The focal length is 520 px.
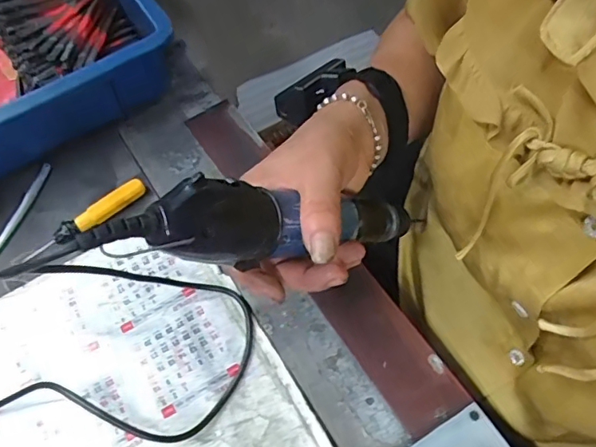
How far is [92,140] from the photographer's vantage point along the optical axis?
0.469 metres

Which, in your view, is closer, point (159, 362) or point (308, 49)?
point (159, 362)

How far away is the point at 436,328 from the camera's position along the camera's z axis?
452mm

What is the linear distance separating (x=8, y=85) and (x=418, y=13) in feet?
1.292

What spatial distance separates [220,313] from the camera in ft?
1.295

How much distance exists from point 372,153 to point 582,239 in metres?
0.137

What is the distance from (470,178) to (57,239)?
1.033ft

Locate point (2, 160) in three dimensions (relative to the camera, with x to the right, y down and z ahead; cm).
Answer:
(-24.9, -5.3, 42.4)

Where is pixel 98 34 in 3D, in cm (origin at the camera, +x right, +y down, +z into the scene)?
(-17.6, -16.6, 44.8)

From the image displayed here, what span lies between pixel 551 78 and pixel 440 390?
218 mm

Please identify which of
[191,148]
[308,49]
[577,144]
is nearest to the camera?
[577,144]

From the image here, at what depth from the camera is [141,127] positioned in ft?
1.581

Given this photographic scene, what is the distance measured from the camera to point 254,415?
363mm

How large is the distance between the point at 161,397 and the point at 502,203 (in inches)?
10.33

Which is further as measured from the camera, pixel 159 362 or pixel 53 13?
pixel 53 13

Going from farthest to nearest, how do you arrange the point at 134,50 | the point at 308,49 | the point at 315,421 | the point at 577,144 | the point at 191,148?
1. the point at 308,49
2. the point at 191,148
3. the point at 134,50
4. the point at 315,421
5. the point at 577,144

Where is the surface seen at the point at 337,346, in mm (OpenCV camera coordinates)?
(29, 90, 387)

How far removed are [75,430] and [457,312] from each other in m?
0.310

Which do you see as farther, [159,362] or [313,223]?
[159,362]

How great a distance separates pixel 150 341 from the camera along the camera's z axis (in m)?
0.385

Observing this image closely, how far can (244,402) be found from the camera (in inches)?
14.44

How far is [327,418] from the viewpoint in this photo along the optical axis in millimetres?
363

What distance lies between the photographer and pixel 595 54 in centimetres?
21.6
